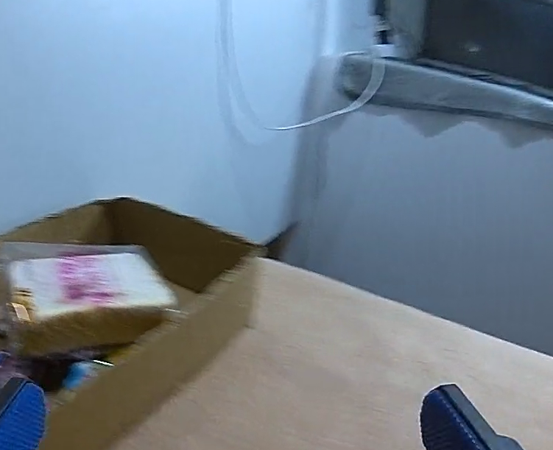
How far back from the lens is pixel (x=90, y=229)?
Answer:
373 millimeters
Distance from pixel (x=365, y=126) to pixel (x=132, y=374)?
Answer:
651 millimeters
I'm trying to tell which is farther from the camera, pixel (x=365, y=126) or pixel (x=51, y=52).
Answer:
Pixel (x=365, y=126)
How much distance separates the camera from pixel (x=132, y=374)?
Answer:
208 millimeters
